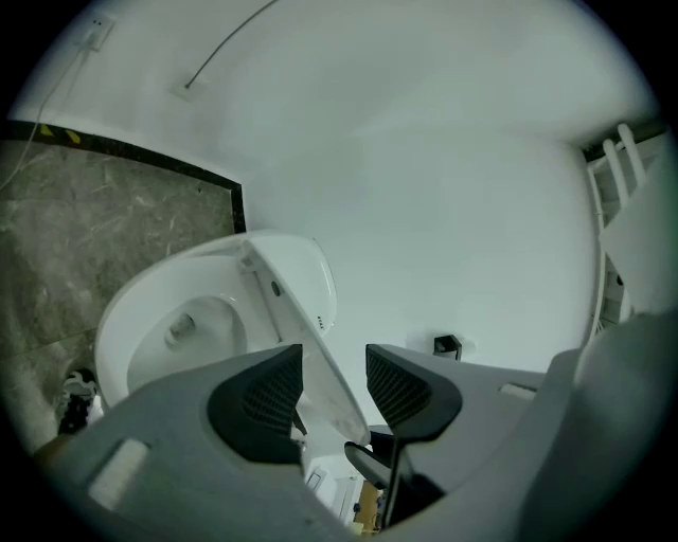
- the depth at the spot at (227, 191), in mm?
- 834 mm
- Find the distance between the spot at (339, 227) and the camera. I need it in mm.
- 764 mm
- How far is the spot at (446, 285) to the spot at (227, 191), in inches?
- 53.6 in
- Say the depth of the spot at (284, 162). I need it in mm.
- 778 mm
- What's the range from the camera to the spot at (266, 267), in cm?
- 44.1 cm
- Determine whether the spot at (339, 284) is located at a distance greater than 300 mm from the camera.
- Yep
